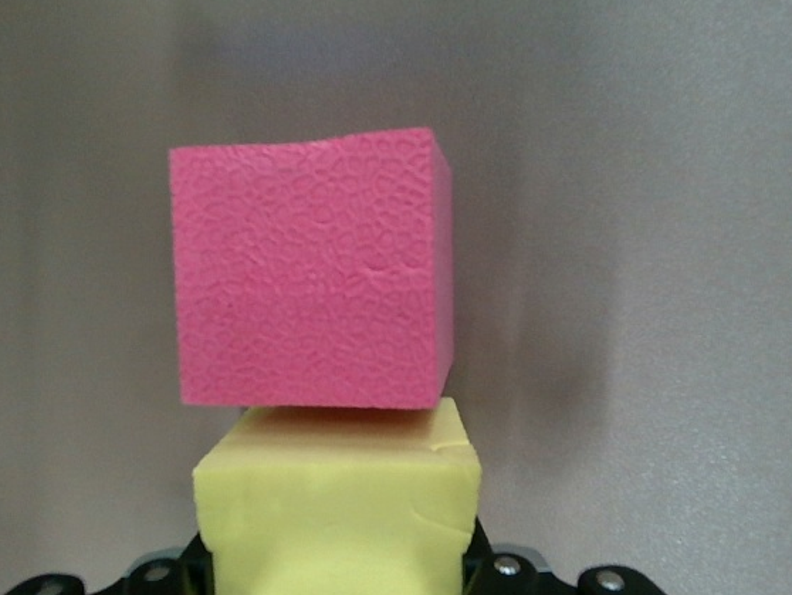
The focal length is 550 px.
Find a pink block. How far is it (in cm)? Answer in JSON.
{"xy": [315, 244], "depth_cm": 11.8}
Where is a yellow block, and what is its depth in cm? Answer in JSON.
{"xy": [338, 513], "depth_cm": 11.8}
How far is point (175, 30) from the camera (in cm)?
19.2
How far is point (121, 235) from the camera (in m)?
0.204
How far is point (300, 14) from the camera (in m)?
0.178
